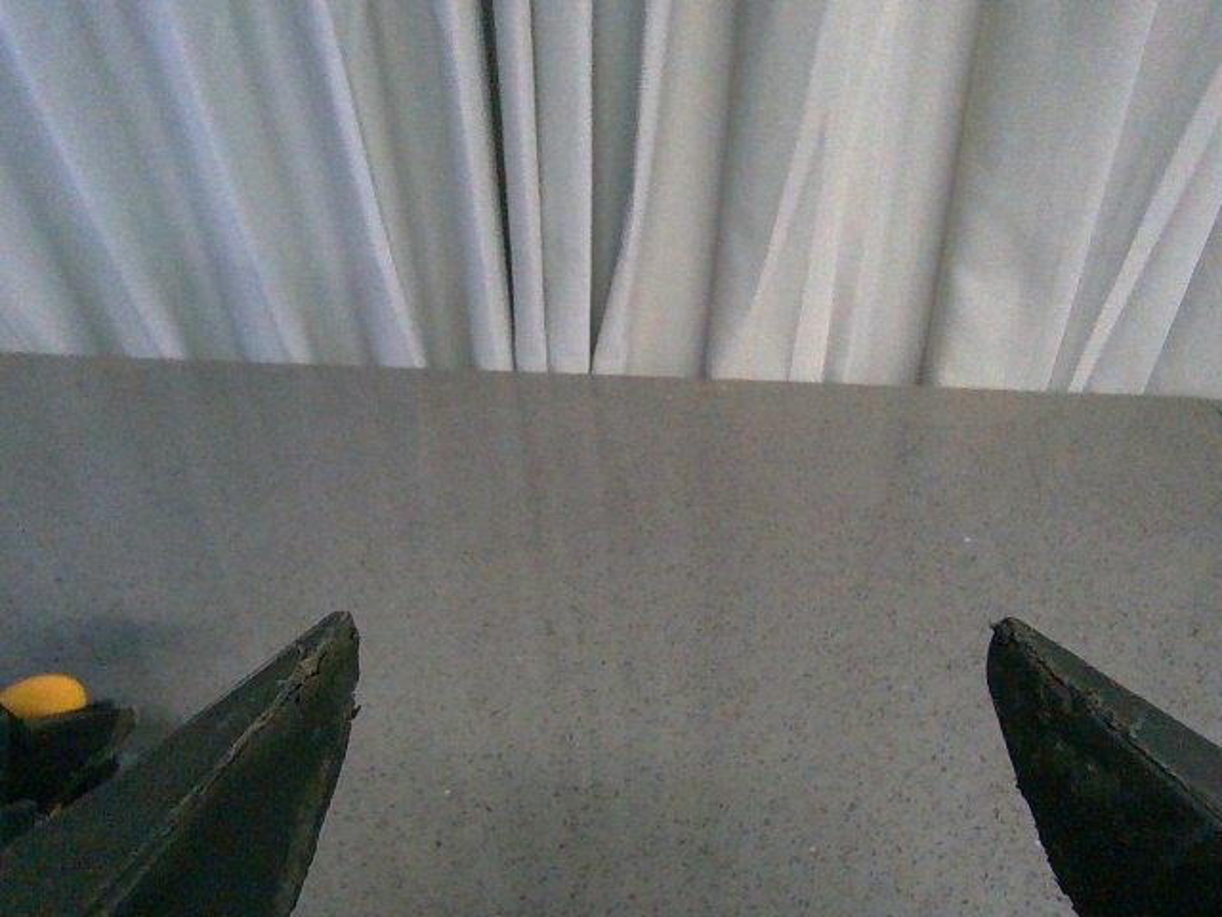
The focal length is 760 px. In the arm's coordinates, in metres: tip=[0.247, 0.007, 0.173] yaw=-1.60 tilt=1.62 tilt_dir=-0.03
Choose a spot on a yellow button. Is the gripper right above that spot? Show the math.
Yellow button: at (42, 694)
Spot straight below the gripper: below the picture
Error right in the picture ≈ -0.248 m
Error up in the picture ≈ 0.155 m
Picture right, in the arm's axes = (cos(yaw), sin(yaw)) = (cos(-1.60), sin(-1.60)) = (-0.029, -1.000)
Picture up, in the arm's axes = (-sin(yaw), cos(yaw)) = (1.000, -0.029)
Move = error right × picture right + error up × picture up = -0.248 × (-0.029, -1.000) + 0.155 × (1.000, -0.029) = (0.162, 0.244) m
New position = tip + move = (0.247, 0.007) + (0.162, 0.244) = (0.409, 0.251) m
Length of the move = √(0.162² + 0.244²) = 0.293 m
Lined up (within 0.02 m)? 0.293 ≥ 0.02, so no
